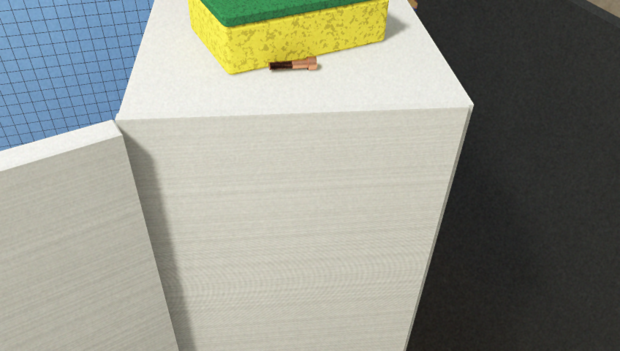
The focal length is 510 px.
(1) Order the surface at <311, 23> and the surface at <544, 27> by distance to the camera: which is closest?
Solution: The surface at <311, 23> is the nearer one.
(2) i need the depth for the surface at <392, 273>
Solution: Roughly 343 millimetres from the viewpoint.
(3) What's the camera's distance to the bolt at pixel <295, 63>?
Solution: 280 millimetres from the camera.
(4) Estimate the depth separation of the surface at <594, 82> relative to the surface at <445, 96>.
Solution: That's about 293 millimetres.
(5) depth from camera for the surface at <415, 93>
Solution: Maybe 270 millimetres.
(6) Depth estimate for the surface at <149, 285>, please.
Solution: It's roughly 304 millimetres from the lens.
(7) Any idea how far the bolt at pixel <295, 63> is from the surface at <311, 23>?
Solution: That's roughly 25 millimetres.
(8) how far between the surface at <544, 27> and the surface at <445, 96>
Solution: Estimated: 430 millimetres.
